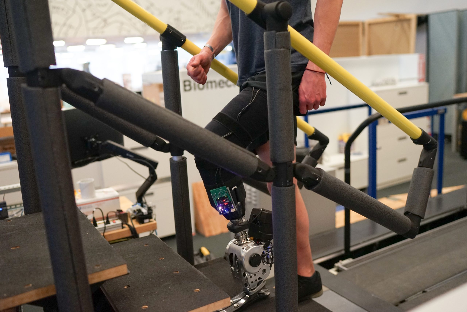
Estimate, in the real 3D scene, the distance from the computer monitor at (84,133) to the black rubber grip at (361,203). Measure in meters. 2.059 m
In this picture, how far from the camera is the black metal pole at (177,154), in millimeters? 3198 mm
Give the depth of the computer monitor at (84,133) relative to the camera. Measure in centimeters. 408.4 cm
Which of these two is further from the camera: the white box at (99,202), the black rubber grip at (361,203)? The white box
